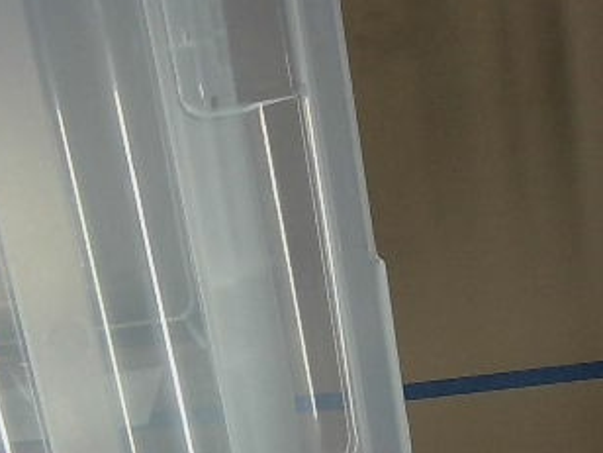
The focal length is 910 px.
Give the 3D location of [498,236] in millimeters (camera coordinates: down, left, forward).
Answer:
(5, -105, 482)

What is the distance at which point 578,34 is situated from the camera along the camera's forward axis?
0.458m

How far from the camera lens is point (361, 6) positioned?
0.456 m

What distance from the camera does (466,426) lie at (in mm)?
506

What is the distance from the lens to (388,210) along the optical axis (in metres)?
0.479

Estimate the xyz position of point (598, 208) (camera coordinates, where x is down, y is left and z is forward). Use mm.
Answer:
(-9, -157, 478)

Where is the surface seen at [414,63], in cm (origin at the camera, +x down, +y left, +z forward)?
(-8.3, -5.7, 46.2)

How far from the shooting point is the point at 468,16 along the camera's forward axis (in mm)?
457

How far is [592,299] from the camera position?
489 millimetres

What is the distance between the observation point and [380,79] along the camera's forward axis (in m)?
0.464

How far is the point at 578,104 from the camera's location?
0.466 metres

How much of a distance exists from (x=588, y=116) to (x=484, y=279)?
100mm

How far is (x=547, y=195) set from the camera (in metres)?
0.476

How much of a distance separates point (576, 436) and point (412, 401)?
0.312ft
